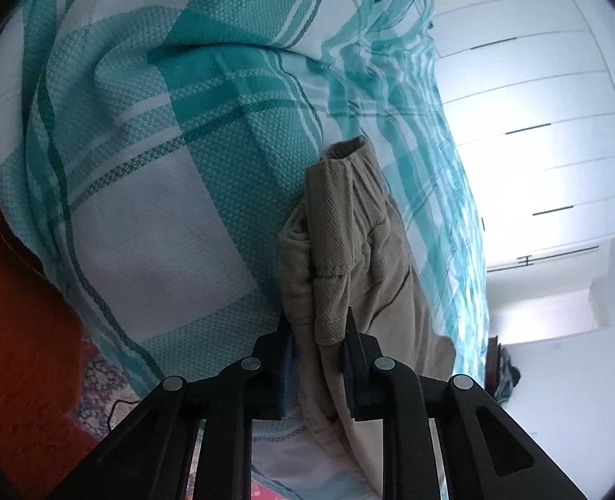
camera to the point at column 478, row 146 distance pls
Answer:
Roughly 67.9 in.
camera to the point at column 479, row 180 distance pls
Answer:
Roughly 73.7 in.
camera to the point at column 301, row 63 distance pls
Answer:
Roughly 6.6 in.
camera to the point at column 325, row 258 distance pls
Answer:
Roughly 3.5 in.
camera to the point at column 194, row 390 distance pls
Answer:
Roughly 2.5 in.
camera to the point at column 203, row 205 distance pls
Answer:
Roughly 4.0 in.
